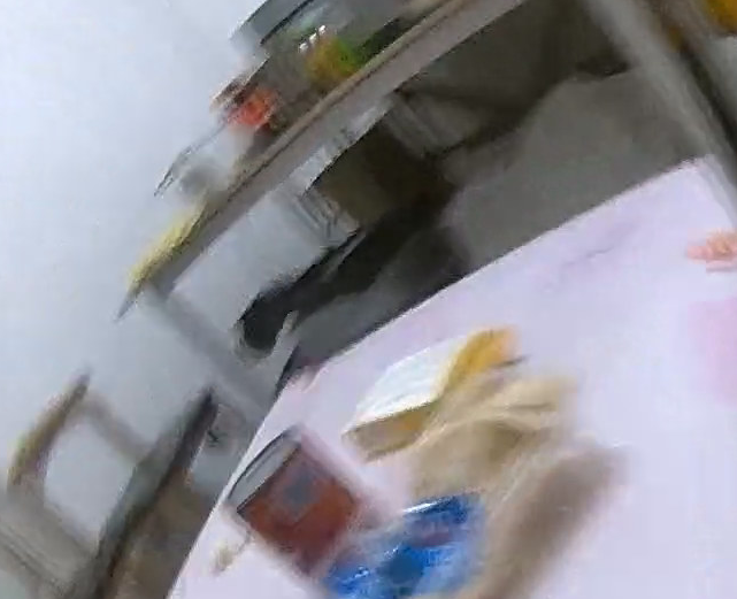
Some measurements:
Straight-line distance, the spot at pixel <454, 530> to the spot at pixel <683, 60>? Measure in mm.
1518 millimeters
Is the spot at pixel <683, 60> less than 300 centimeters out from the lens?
yep
